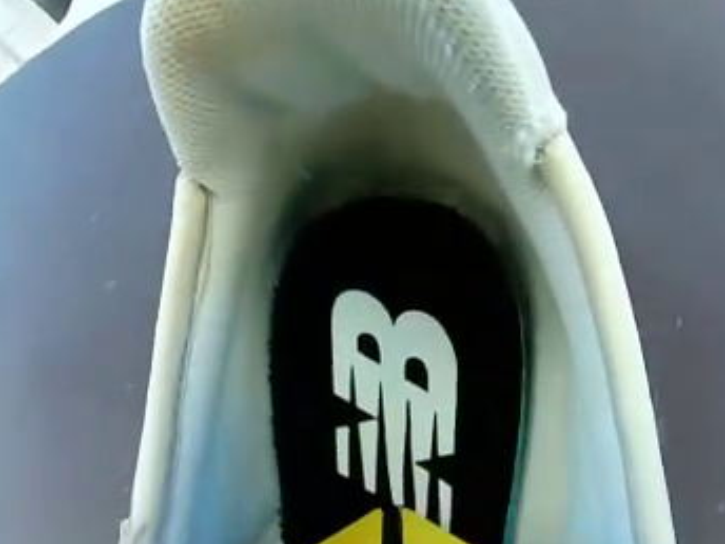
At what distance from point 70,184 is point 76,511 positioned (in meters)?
0.176

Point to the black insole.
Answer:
[399, 353]

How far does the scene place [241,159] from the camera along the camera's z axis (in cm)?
7.7

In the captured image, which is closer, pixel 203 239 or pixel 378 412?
pixel 203 239

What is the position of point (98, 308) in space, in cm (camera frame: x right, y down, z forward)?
(-12.4, 1.3, 18.2)

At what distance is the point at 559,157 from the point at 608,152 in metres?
0.114

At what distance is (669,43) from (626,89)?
50mm

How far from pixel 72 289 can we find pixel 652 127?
272 millimetres

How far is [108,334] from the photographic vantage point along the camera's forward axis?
0.176m

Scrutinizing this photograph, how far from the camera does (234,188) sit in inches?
3.09

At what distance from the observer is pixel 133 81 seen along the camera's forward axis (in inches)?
9.08

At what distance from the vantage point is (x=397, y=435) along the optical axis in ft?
0.320

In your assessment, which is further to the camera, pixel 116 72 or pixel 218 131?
pixel 116 72

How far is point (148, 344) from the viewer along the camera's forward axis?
169mm

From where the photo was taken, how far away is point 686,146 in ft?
0.462

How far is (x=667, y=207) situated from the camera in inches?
5.34

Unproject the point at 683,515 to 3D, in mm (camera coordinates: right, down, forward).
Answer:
(106, 76, 102)

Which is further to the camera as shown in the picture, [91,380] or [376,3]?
[91,380]

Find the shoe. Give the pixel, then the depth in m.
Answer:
[357,34], 0.061 m
